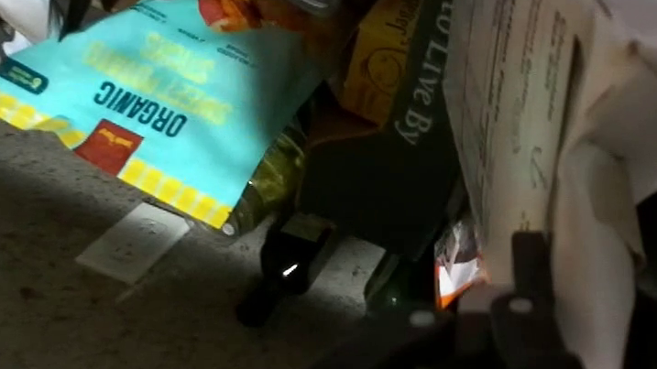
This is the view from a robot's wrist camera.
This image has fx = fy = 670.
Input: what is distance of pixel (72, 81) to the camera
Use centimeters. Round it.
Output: ~62 centimeters
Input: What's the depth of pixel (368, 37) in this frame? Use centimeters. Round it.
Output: ~58 centimeters
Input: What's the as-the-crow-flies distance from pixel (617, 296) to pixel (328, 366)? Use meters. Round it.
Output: ~0.06 meters
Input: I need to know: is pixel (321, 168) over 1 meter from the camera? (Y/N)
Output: N
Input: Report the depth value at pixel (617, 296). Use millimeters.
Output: ~123 millimeters
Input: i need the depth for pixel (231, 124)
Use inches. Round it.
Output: ~23 inches
